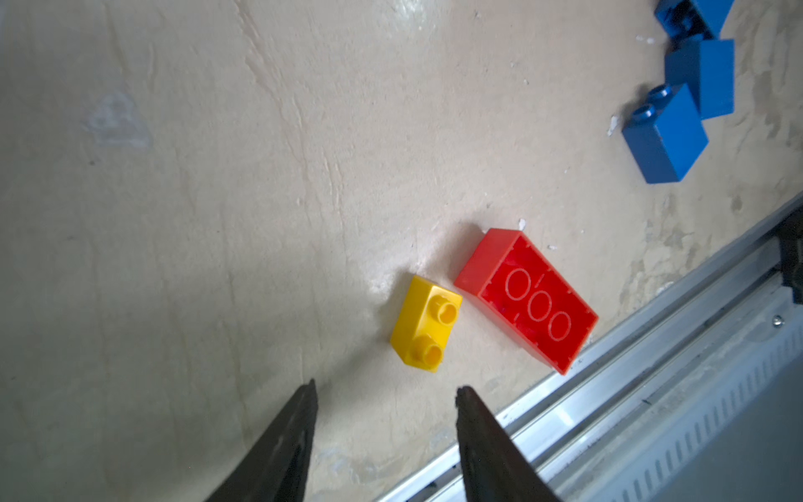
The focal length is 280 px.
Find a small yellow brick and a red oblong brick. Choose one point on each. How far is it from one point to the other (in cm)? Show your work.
Small yellow brick: pixel (425, 323), depth ≈ 11.2 cm
Red oblong brick: pixel (528, 299), depth ≈ 12.1 cm
Offset across the image ≈ 4.6 cm
Depth offset = 12.1 − 11.2 = 0.9 cm
Total distance = √(offset across the image² + depth offset²) = √(4.6² + 0.9²) = 4.7 cm
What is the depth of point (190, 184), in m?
0.10
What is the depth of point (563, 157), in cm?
14.5
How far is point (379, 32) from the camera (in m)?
0.11
